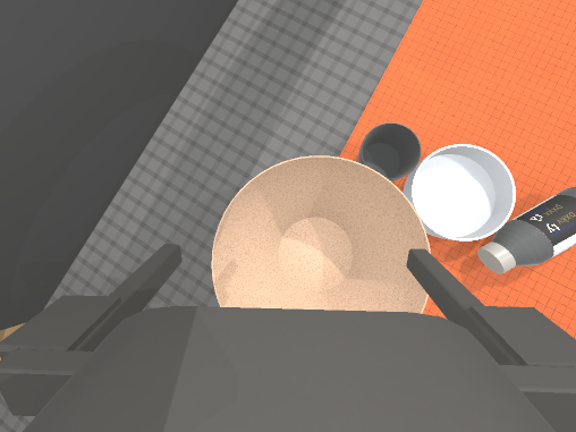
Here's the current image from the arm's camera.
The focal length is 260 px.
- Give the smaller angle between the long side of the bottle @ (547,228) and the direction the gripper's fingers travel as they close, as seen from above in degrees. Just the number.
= 32
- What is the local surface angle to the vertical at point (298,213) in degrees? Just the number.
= 34
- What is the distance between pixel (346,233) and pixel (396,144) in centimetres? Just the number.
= 11.5
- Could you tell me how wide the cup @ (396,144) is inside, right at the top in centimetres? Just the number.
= 5.6
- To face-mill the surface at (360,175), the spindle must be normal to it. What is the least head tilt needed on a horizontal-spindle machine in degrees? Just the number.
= 18
